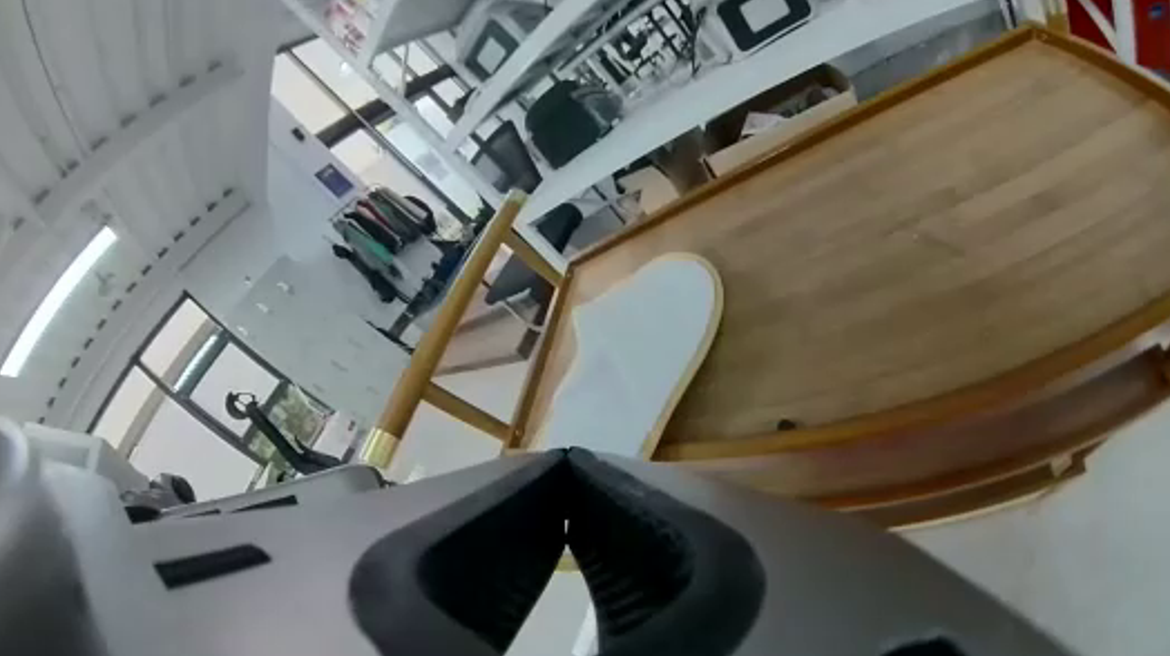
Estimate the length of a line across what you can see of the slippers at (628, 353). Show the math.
Actual size ≈ 9.2 cm
Opposite edges: (571, 337), (696, 373)
Size in the image = √((696 − 571)² + (373 − 337)²) = 130 px
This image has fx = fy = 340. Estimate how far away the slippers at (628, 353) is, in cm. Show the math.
Depth = focal length × actual size / size in the image = 340 × 9.2 / 130 = 24.1 cm
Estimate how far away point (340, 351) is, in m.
3.02
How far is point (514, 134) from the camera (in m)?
1.47
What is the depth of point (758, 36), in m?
0.68
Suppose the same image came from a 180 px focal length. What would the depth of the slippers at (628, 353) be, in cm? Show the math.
Depth = focal length × actual size / size in the image = 180 × 9.2 / 130 = 12.7 cm
